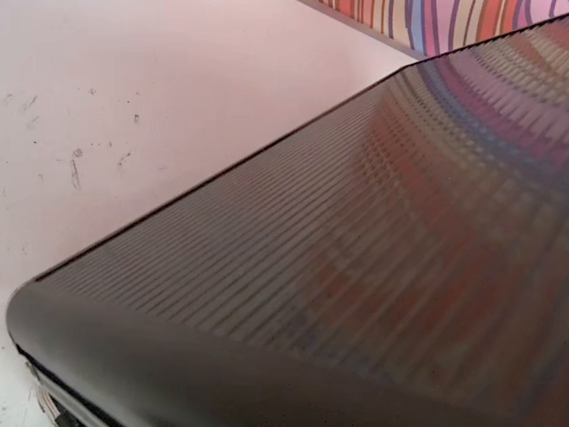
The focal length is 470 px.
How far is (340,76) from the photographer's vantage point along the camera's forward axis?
0.396 metres

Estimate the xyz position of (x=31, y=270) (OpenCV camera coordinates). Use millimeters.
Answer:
(-124, 26, 218)

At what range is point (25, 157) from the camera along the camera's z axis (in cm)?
23.8

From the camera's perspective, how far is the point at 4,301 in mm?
208

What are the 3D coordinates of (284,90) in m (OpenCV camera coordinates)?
(-0.001, -0.087, 0.356)

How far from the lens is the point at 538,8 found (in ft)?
1.544

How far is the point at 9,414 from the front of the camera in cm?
19.3

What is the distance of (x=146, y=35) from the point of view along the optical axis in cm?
31.0

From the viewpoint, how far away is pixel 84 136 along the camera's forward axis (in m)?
0.259

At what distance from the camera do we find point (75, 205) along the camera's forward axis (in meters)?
0.242

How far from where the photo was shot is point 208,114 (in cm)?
31.0

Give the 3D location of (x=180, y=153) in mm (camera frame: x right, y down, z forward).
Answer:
(-66, -35, 288)

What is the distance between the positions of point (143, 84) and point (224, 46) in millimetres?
77

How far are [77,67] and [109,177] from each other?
71 mm
